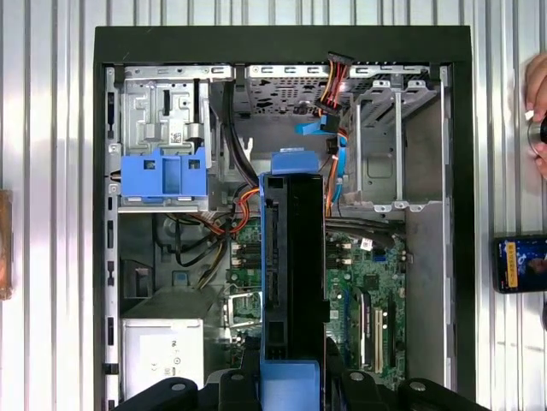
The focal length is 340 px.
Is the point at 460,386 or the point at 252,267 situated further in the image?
the point at 252,267

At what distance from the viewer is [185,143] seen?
326 millimetres

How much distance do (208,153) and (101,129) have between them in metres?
0.112

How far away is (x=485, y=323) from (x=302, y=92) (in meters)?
0.419

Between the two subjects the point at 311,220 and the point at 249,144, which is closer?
the point at 311,220

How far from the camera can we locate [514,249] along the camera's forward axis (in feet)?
1.555

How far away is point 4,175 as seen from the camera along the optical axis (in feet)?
1.597

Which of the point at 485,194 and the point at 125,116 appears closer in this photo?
the point at 125,116

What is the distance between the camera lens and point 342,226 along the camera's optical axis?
402 mm

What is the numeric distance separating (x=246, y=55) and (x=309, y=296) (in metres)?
0.259

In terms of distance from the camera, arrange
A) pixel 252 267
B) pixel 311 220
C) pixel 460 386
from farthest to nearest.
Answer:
1. pixel 252 267
2. pixel 460 386
3. pixel 311 220

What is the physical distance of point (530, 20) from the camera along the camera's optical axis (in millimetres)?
493

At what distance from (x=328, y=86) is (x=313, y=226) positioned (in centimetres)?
22.8

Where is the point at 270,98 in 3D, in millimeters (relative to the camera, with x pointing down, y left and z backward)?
(-137, 4, -418)

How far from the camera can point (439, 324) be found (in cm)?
36.1

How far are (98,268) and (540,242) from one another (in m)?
0.568

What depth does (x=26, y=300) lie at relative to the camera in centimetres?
48.5

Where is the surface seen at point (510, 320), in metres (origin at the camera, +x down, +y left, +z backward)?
(0.162, -0.346, -0.488)

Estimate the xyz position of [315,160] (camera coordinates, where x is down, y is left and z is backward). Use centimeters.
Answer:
(-1.9, -1.7, -13.4)

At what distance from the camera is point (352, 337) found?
0.426 m

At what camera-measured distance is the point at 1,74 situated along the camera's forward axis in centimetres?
49.0

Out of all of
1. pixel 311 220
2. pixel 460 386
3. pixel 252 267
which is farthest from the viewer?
pixel 252 267

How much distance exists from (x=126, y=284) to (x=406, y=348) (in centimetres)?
37.7
